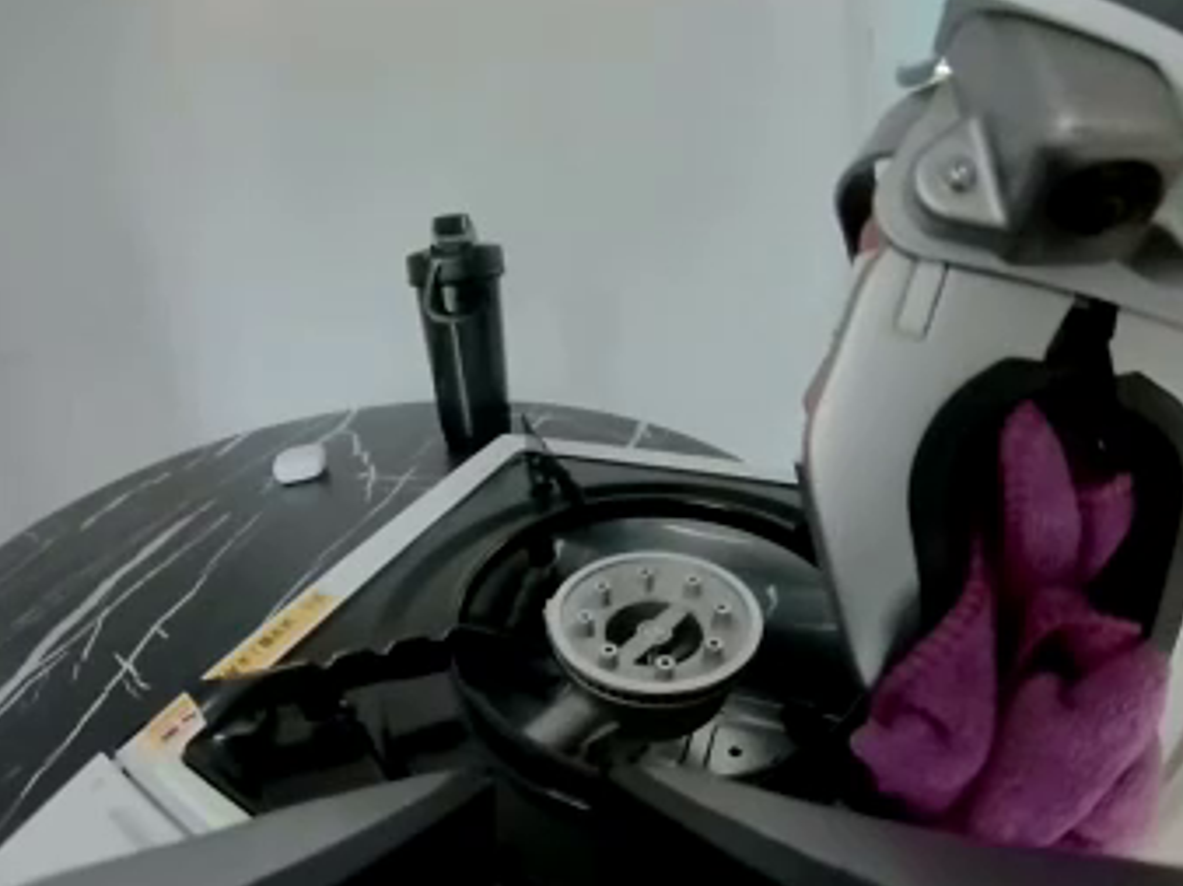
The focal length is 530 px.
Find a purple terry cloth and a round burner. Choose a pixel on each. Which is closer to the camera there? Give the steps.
Purple terry cloth: pixel (1013, 733), depth ≈ 6.7 cm
Round burner: pixel (663, 625), depth ≈ 17.0 cm
Comparison: 6.7 < 17.0
Closer to the camera: purple terry cloth
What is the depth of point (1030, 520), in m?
0.077
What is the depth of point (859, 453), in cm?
9.0
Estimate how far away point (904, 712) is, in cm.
8.1
